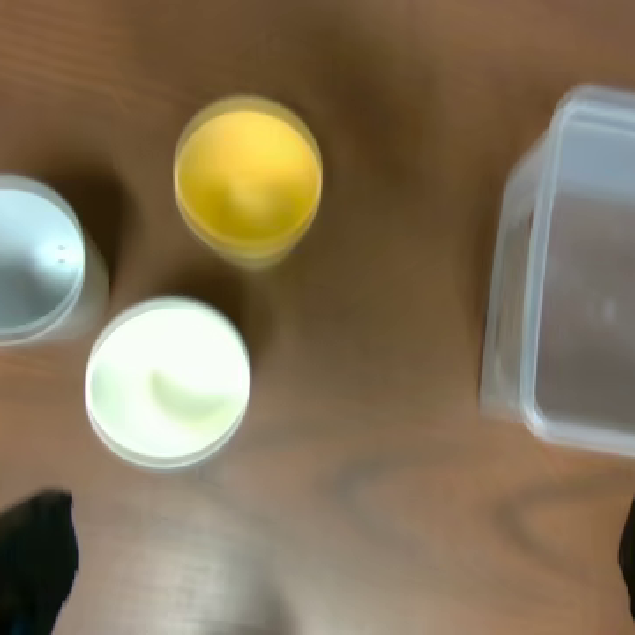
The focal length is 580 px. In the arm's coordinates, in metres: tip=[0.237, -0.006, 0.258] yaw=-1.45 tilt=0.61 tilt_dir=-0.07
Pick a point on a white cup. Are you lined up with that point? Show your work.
White cup: pixel (170, 362)
Where the gripper would land if lowered vertically: (281, 432)
Offset right in the image ~ -0.067 m
Offset up in the image ~ 0.041 m
Image right, in the arm's axes = (cos(yaw), sin(yaw)) = (cos(-1.45), sin(-1.45)) = (0.121, -0.993)
Image up, in the arm's axes = (-sin(yaw), cos(yaw)) = (0.993, 0.121)
Move = offset right * image right + offset up * image up = -0.067 * (0.121, -0.993) + 0.041 * (0.993, 0.121) = (0.033, 0.071) m
Goal = tip + move = (0.237, -0.006) + (0.033, 0.071) = (0.270, 0.065) m
Length of the move = sqrt(0.033**2 + 0.071**2) = 0.078 m
Lined up (within 0.02 m)? 0.078 >= 0.02, so no
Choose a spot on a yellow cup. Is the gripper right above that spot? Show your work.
Yellow cup: pixel (249, 156)
Where the gripper would land if lowered vertically: (281, 432)
Offset right in the image ~ -0.024 m
Offset up in the image ~ 0.161 m
Image right, in the arm's axes = (cos(yaw), sin(yaw)) = (cos(-1.45), sin(-1.45)) = (0.121, -0.993)
Image up, in the arm's axes = (-sin(yaw), cos(yaw)) = (0.993, 0.121)
Move = offset right * image right + offset up * image up = -0.024 * (0.121, -0.993) + 0.161 * (0.993, 0.121) = (0.157, 0.043) m
Goal = tip + move = (0.237, -0.006) + (0.157, 0.043) = (0.394, 0.037) m
Length of the move = sqrt(0.157**2 + 0.043**2) = 0.163 m
Lined up (within 0.02 m)? 0.163 >= 0.02, so no
